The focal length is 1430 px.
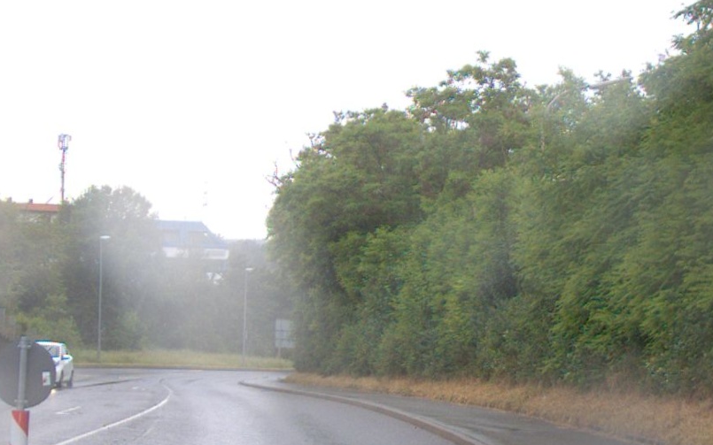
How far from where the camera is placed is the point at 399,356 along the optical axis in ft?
154

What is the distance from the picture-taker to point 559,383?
28.7m

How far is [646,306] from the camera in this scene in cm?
2250

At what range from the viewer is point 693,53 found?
26.5 meters

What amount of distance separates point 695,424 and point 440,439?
4.41m

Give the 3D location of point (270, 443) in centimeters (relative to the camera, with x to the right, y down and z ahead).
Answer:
(-123, 300, 2030)

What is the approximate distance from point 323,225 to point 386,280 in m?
7.84

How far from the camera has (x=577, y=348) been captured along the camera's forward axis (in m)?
27.5

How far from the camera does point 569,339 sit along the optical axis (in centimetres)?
2752

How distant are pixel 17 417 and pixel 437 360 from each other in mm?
28957

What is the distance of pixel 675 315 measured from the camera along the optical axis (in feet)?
67.5

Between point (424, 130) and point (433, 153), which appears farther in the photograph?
point (424, 130)

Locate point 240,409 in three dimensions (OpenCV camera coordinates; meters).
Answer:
(-1.09, 1.67, 13.39)

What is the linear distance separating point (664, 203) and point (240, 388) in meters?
11.4

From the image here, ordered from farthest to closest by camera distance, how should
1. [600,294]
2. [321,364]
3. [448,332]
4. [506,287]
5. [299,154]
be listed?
1. [299,154]
2. [321,364]
3. [448,332]
4. [506,287]
5. [600,294]

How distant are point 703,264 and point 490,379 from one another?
42.5 ft

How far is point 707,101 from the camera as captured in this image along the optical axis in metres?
25.0

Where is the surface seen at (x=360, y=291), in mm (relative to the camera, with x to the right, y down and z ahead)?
(163, 2638, 57129)

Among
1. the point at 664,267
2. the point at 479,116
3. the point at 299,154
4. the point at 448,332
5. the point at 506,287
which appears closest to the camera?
the point at 664,267

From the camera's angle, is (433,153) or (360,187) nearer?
(433,153)

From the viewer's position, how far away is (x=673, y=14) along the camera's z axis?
2319cm

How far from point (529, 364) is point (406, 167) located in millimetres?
26688

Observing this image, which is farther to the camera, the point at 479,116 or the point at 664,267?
the point at 479,116
